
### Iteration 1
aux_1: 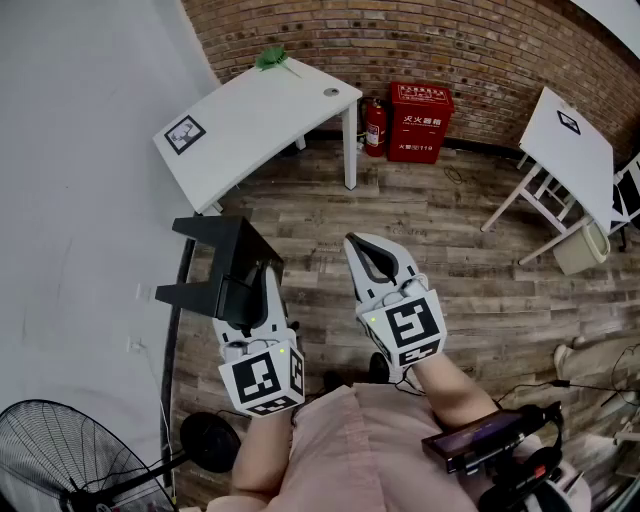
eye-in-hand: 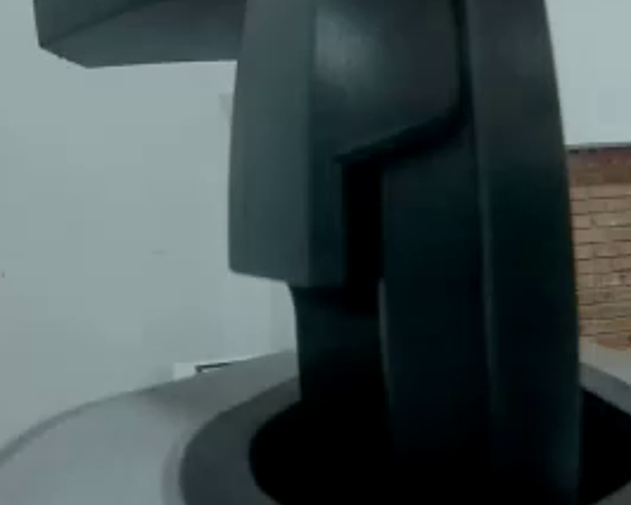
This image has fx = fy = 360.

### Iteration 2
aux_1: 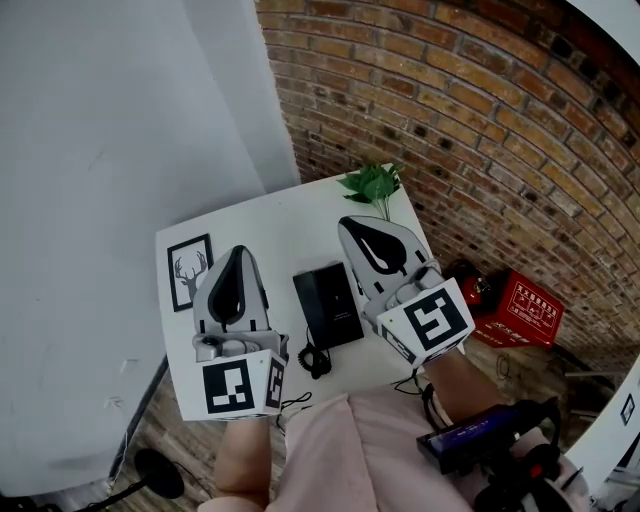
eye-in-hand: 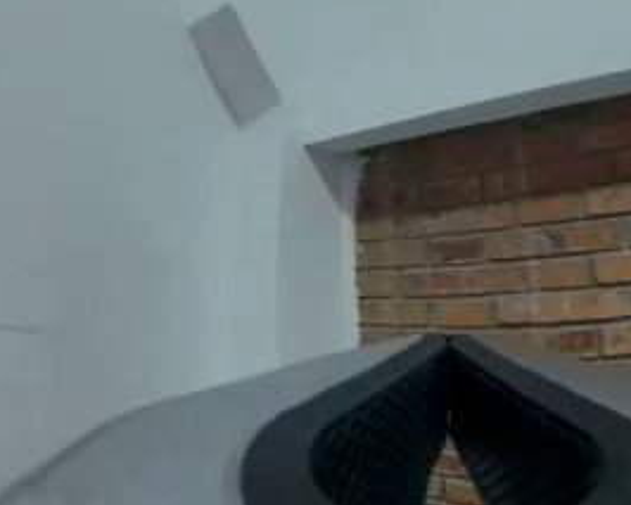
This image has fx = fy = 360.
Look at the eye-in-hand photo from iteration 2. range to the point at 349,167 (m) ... 0.80
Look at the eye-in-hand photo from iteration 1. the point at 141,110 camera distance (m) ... 1.02
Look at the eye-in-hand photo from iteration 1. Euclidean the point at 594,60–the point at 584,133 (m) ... 0.31
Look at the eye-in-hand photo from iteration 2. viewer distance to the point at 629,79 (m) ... 0.33
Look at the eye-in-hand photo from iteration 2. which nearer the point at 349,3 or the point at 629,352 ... point at 629,352
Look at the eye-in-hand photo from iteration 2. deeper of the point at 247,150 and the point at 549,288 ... point at 247,150
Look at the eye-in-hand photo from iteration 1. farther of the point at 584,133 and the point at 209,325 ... point at 209,325
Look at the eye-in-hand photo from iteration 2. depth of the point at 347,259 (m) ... 0.79
